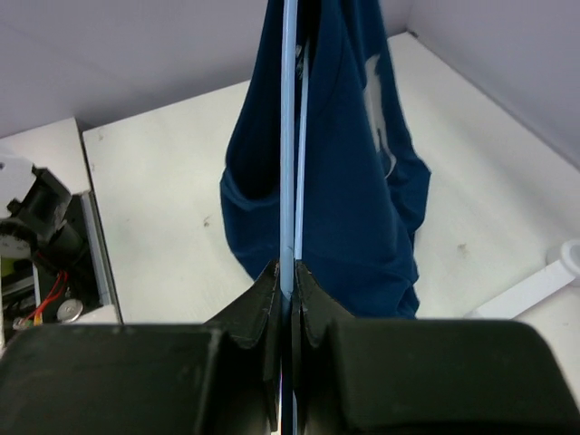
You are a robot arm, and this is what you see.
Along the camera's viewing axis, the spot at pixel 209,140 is six hundred eight millimetres out.
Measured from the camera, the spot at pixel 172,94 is six hundred eighty-nine millimetres away.
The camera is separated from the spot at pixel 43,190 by three hundred eighty-one millimetres.
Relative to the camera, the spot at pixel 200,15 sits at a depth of six hundred two millimetres.
